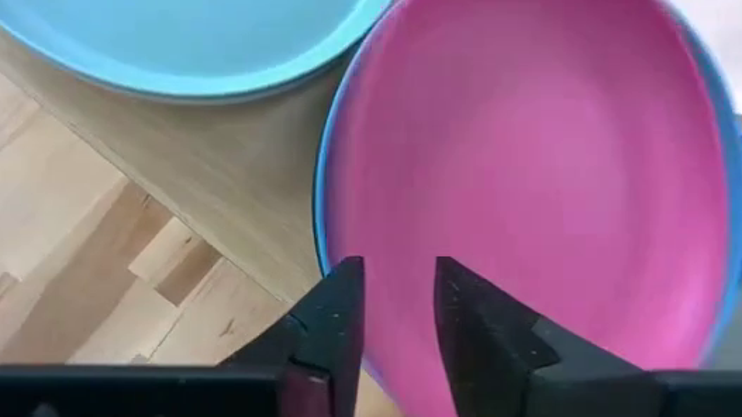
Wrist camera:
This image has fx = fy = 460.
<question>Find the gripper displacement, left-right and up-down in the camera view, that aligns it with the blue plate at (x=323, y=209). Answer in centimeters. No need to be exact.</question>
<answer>left: 2 cm and up: 0 cm</answer>
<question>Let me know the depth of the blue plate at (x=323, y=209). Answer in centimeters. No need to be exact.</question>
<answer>15 cm</answer>
